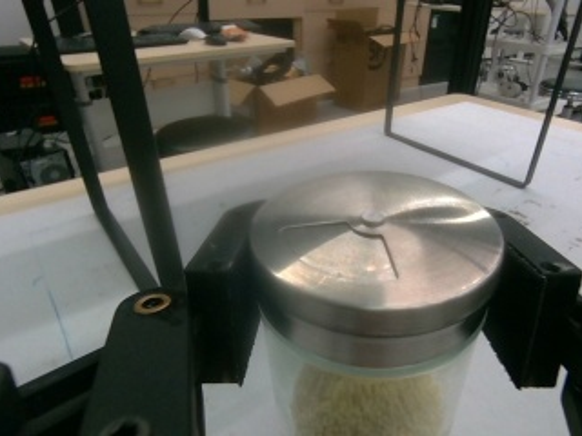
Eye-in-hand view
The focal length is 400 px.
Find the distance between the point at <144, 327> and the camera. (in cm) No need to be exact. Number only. 7
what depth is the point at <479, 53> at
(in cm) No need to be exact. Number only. 136
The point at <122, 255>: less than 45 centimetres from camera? yes
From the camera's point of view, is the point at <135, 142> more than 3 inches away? yes
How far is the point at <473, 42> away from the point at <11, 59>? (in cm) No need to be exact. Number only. 233
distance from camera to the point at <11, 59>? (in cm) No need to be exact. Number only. 225
